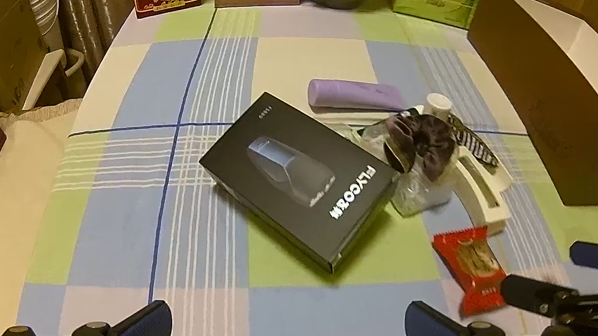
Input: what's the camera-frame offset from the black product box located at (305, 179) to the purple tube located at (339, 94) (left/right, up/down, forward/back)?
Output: Right 0.040 meters, then up 0.097 meters, then forward 0.102 meters.
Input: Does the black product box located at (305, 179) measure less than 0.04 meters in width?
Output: Nope.
